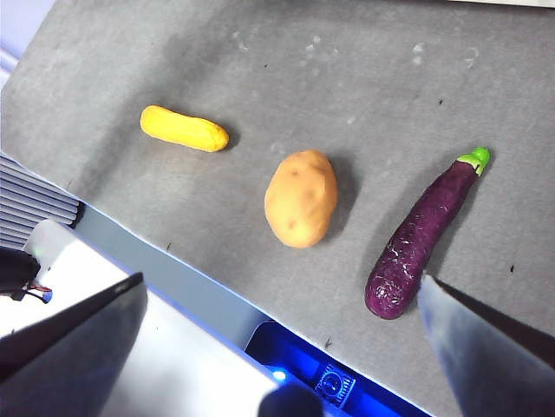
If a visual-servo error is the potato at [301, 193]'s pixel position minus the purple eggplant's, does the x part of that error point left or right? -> left
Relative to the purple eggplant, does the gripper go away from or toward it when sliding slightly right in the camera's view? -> toward
